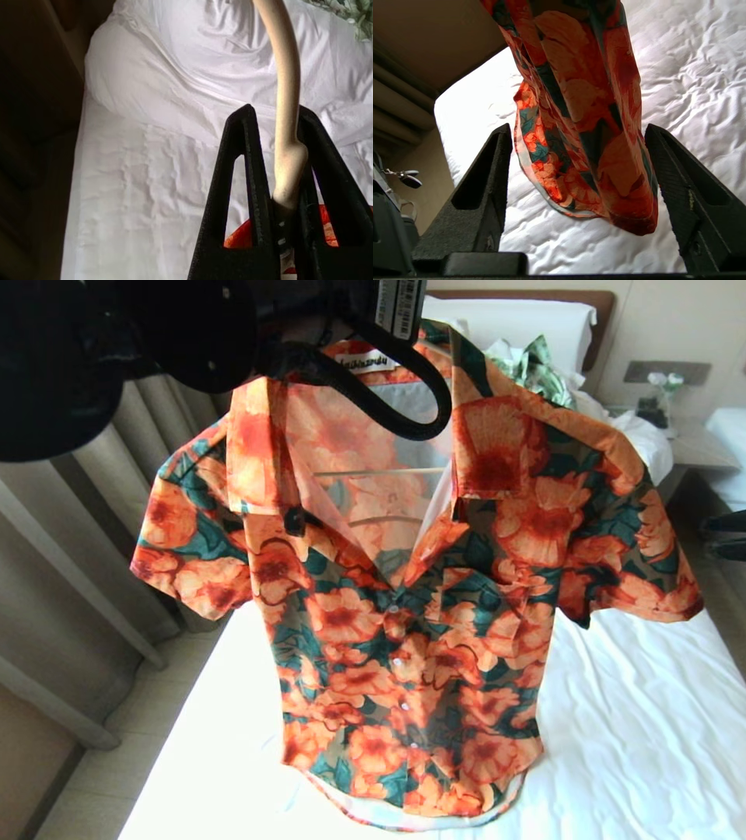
[request] Straight-line distance, point [46, 217] to point [86, 37], in centimeters?
[reply] 82 cm.
[request] Estimate depth: point [123, 190]. In centimeters, please.
[reply] 106 cm.
[request] What's the camera depth reading for point [5, 3], in centimeters?
[reply] 185 cm.
[request] How far into the scene is point [46, 217], counting from the camera, in centimeters?
[reply] 189 cm.
